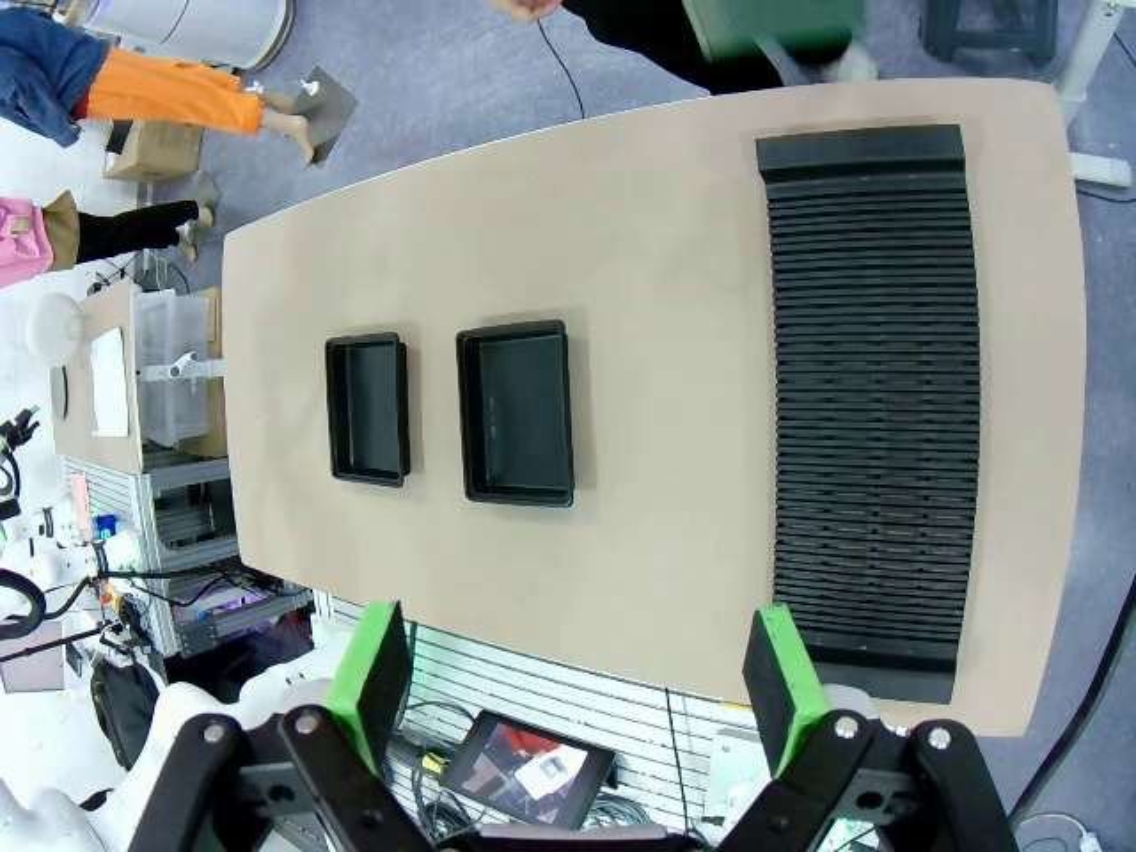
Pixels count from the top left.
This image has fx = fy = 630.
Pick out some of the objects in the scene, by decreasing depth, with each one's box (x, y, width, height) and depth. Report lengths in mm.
cardboard box: [103, 121, 101, 62]; 2335 mm
cardboard box: [178, 288, 49, 170]; 2015 mm
clear plastic bin: [133, 291, 76, 156]; 1873 mm
black backpack: [91, 659, 67, 111]; 1583 mm
black tablet: [442, 712, 172, 117]; 855 mm
black plastic tray: [325, 334, 85, 152]; 810 mm
black plastic tray: [456, 321, 119, 185]; 693 mm
black ribbed rack: [758, 126, 222, 577]; 475 mm

